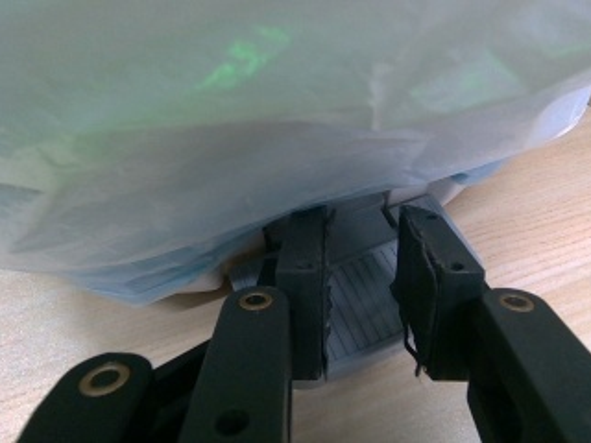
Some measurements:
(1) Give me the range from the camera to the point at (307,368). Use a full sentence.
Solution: Measured from the camera, the point at (307,368) is 78 mm away.
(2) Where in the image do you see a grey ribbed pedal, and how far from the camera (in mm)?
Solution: (359,307), 99 mm
